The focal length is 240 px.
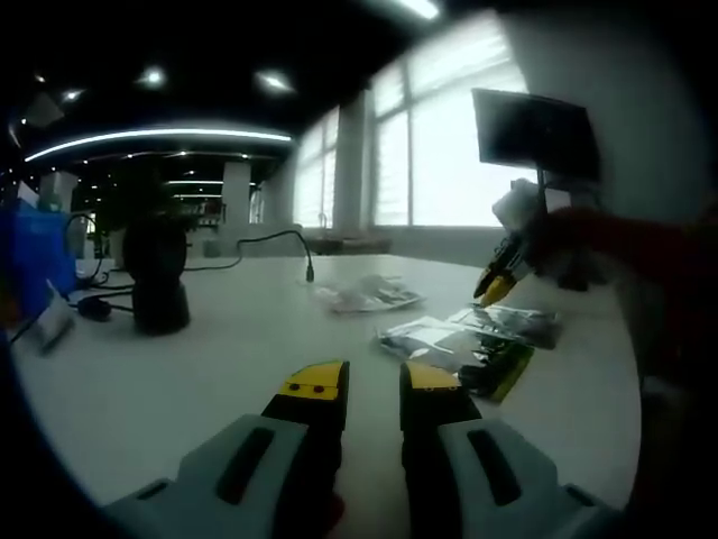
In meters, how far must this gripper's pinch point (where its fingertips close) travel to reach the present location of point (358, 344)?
0.128

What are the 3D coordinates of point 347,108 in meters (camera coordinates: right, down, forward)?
(-0.237, -1.902, 2.535)

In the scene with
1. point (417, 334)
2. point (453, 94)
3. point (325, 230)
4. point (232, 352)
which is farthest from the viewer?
point (325, 230)

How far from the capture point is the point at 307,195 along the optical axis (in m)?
3.764

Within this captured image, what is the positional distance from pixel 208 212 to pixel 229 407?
18.446 ft

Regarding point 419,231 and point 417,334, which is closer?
point 417,334

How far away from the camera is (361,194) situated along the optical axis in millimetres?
2412

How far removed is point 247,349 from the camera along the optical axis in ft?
0.689

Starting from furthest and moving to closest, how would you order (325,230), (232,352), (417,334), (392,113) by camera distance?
(325,230)
(392,113)
(417,334)
(232,352)

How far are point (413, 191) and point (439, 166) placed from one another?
0.338 metres

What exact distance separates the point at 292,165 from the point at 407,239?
3.545m

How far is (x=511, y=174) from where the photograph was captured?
1.207 metres

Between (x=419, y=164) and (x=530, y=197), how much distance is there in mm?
1742

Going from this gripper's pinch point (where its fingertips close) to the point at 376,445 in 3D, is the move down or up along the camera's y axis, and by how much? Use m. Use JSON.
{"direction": "down", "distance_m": 0.056}

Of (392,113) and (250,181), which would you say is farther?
(250,181)

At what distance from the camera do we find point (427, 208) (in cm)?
183.1

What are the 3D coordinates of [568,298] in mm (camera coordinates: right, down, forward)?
(455, 85, 384)

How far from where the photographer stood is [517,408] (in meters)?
0.121

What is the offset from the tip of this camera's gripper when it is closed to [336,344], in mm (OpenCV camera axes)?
(-30, 39, 118)

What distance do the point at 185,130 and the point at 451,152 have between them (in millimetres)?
4057

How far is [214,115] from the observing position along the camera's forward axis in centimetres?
266.4

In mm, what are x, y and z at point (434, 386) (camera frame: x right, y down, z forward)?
(30, 54, 89)

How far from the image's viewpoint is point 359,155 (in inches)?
93.85

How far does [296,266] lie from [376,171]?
183.5 centimetres

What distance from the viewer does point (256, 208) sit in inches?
193.97

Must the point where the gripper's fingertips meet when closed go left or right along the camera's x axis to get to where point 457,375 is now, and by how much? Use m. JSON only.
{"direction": "right", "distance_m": 0.078}
